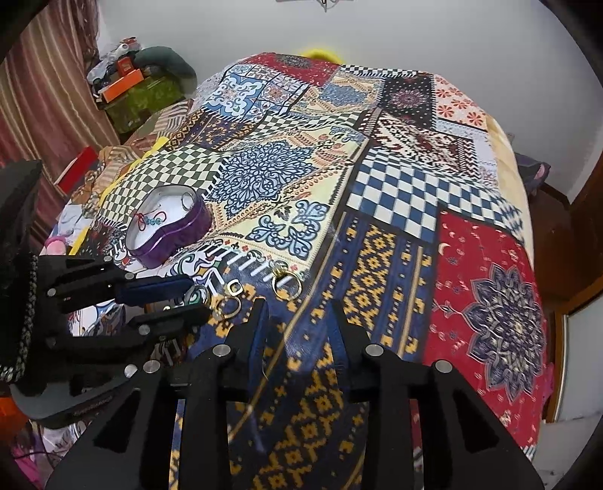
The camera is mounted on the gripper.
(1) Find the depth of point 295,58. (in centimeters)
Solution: around 53 cm
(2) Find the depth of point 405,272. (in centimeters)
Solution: around 16 cm
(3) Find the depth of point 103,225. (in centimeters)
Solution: around 30 cm
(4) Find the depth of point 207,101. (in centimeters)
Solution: around 41 cm
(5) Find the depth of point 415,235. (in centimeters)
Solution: around 18 cm
